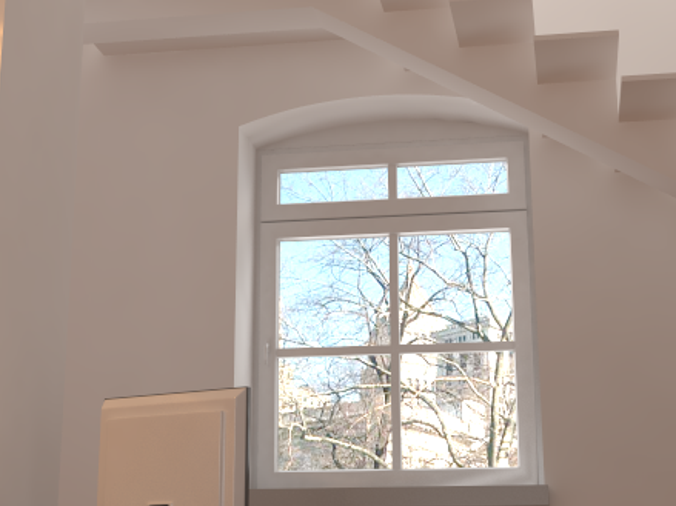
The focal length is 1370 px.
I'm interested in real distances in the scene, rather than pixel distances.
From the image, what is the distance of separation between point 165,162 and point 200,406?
2422 millimetres

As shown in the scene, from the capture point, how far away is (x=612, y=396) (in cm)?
563

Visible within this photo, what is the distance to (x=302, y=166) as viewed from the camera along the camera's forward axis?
21.1 ft

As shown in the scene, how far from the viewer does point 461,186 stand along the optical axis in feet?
26.6

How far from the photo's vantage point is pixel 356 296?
26.5ft

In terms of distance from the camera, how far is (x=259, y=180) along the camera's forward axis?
21.2ft

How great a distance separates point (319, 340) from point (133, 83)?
7.63ft

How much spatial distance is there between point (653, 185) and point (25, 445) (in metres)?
2.56

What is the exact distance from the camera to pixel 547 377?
5.68 metres

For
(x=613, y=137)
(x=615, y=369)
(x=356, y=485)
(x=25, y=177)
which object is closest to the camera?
(x=25, y=177)

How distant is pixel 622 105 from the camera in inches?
197

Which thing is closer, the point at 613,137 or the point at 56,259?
the point at 56,259

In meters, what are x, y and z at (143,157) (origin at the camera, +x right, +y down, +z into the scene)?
(-0.89, -0.44, 6.23)

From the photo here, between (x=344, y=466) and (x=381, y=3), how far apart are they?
3.26 metres

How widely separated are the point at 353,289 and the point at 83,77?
2383 mm

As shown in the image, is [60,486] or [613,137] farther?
[60,486]

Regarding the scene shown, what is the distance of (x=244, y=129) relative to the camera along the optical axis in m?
6.24

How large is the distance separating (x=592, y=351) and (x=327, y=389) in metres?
2.58

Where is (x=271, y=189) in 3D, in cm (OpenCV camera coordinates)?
(-31, -30, 643)

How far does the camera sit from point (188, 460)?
3.94 m

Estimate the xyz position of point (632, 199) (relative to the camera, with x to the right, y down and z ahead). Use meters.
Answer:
(1.25, -0.23, 5.80)

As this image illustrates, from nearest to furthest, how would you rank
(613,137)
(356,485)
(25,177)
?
1. (25,177)
2. (613,137)
3. (356,485)

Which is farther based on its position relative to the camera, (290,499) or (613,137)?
(290,499)
